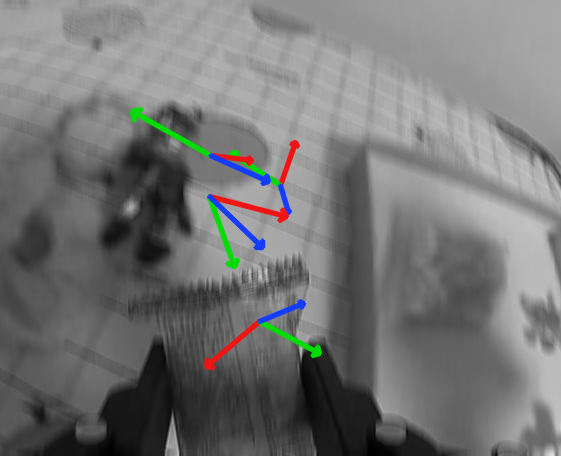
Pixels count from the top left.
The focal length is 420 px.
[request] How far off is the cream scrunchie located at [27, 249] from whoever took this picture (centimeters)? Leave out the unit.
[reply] 17.4
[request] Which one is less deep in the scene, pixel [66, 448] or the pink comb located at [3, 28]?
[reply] pixel [66, 448]
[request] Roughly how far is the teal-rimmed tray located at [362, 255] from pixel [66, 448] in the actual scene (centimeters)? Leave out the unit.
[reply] 19.7
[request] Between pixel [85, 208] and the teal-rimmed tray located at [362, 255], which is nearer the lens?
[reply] pixel [85, 208]
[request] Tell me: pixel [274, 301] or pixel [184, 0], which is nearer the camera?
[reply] pixel [274, 301]
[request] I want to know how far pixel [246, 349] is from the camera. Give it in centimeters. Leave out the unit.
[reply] 10.9
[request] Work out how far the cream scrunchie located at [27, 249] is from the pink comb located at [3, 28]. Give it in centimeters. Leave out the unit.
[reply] 23.2
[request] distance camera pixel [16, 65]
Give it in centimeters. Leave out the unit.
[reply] 26.9
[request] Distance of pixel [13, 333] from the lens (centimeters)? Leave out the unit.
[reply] 16.1
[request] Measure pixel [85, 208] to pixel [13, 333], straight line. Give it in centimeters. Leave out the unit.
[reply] 7.3
